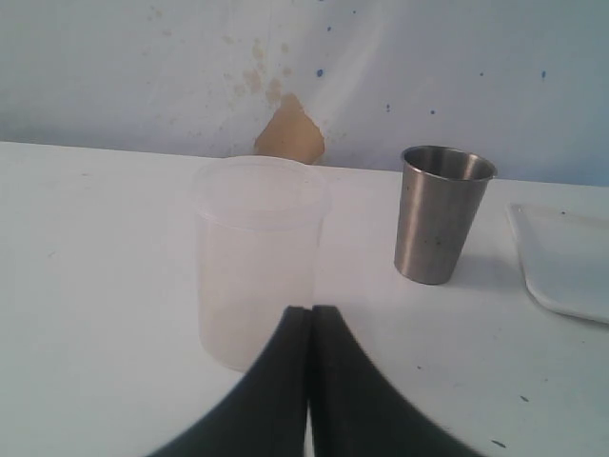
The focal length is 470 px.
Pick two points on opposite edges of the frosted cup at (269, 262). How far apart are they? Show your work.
Real size: about 8.4 cm
Opposite edges: (196, 266), (316, 260)
Apparent size = sqrt((316 - 196)^2 + (266 - 260)^2) = 120 px
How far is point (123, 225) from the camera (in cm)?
53.8
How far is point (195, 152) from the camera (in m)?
0.800
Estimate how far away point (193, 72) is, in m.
0.739
